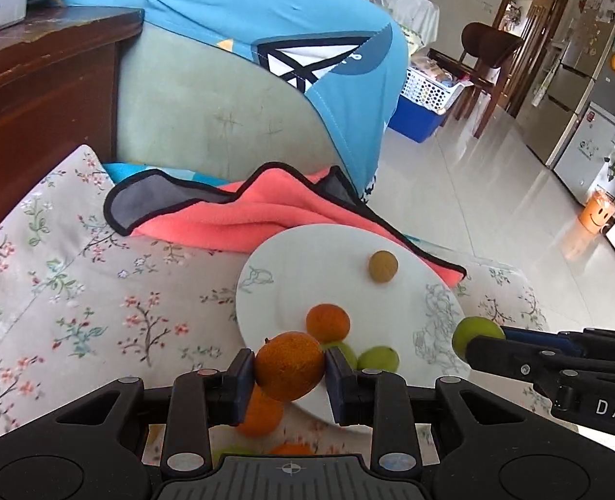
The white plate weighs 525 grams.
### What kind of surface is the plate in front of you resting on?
A floral-patterned cloth

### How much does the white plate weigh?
The white plate weighs 525 grams.

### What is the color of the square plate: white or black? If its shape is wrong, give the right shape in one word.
Round

### Depth reading at the point @ (282, 55) (centimeters)?
32.3

### Find the distance between the tiled floor @ (509, 205) and the camera. Report lengths in centimeters.
156.5

### Which is at less depth: the spot at pixel (538, 137) or the white plate @ (403, 287)?
white plate @ (403, 287)

### Quick one: depth of the spot at pixel (223, 278) (centimeters)?
29.5

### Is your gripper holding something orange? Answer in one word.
Yes

